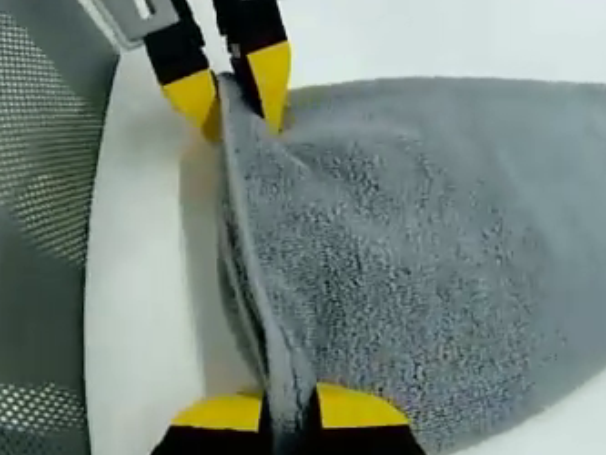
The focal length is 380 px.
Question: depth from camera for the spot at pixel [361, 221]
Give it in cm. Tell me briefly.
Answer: 16 cm or so.

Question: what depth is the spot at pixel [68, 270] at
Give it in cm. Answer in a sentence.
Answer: I'd say 14 cm.

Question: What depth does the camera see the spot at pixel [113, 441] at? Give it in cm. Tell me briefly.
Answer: 11 cm from the camera.

